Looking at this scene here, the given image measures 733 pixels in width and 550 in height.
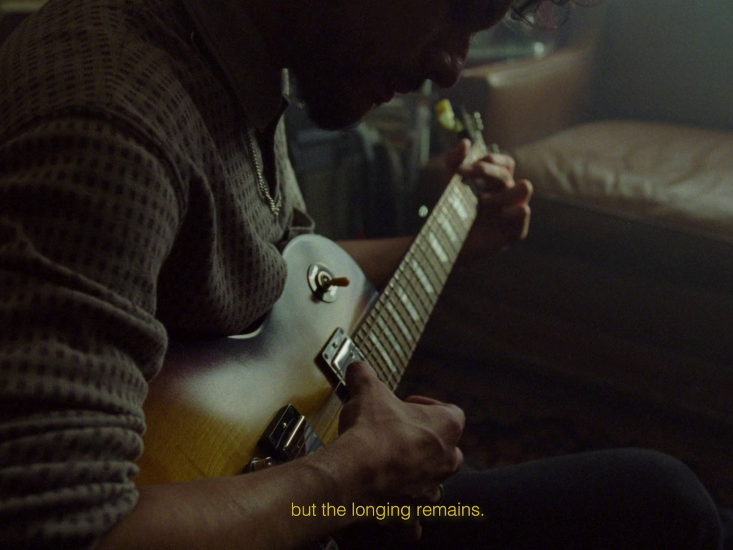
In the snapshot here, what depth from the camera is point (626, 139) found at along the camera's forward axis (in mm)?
1882

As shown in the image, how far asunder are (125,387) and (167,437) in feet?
0.53

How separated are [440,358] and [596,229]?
0.52m

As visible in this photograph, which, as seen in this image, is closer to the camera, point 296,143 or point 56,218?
point 56,218

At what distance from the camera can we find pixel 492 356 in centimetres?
182

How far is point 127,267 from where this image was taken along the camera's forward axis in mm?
456

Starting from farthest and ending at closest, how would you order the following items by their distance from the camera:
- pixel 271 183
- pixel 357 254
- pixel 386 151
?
1. pixel 386 151
2. pixel 357 254
3. pixel 271 183

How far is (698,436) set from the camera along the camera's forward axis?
1.59 metres

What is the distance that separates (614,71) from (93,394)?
6.75 feet

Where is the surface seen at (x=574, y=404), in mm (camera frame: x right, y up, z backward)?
(453, -282, -1699)

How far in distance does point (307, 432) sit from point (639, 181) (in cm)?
113

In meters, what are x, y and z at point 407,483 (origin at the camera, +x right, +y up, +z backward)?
(0.03, -0.17, -0.66)

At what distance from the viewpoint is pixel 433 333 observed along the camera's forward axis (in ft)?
6.18

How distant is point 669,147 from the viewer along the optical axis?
181 centimetres

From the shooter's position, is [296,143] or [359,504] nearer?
[359,504]

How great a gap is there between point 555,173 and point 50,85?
133 cm

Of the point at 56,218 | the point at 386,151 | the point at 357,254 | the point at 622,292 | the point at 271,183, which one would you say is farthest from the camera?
the point at 386,151

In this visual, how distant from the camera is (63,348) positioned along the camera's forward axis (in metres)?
0.43

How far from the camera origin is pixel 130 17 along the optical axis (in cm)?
57

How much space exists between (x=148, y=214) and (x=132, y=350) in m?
0.08

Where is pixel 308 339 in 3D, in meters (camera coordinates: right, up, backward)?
(-0.06, -0.06, -0.79)

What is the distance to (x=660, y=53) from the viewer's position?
2.11 meters

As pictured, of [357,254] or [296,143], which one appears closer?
[357,254]
